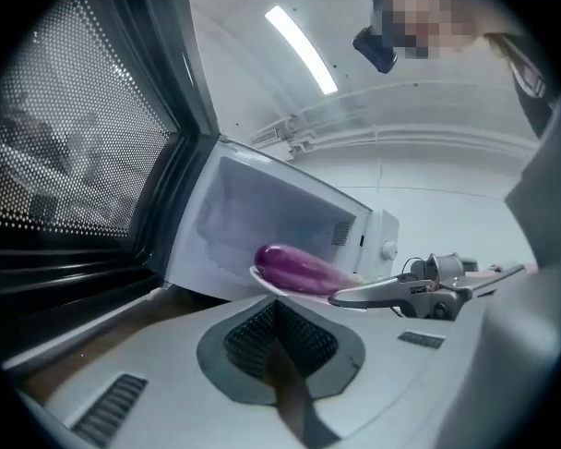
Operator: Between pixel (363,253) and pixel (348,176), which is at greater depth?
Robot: pixel (348,176)
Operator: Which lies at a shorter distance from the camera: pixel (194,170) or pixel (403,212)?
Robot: pixel (194,170)
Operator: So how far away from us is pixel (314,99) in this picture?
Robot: 1.89 m
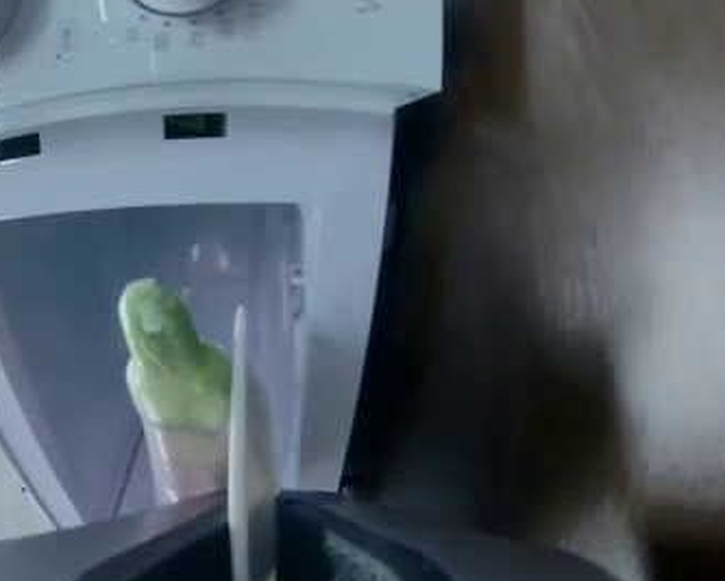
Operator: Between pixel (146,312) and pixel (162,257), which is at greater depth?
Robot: pixel (162,257)
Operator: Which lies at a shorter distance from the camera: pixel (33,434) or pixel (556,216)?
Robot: pixel (556,216)
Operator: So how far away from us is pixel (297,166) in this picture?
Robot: 0.13 m
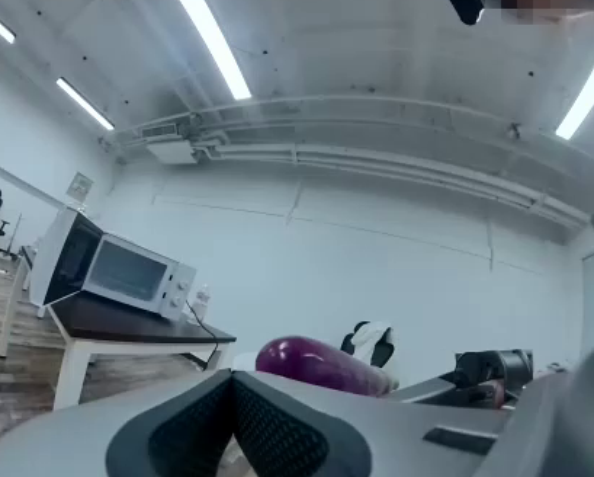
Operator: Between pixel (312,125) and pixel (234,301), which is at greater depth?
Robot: pixel (312,125)
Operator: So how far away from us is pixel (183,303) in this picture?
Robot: 0.79 m
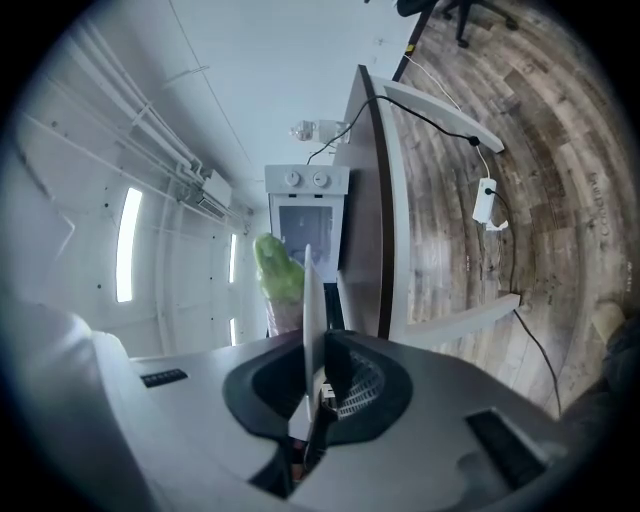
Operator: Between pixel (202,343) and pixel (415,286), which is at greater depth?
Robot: pixel (202,343)
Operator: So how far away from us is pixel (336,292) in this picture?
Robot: 0.54 m
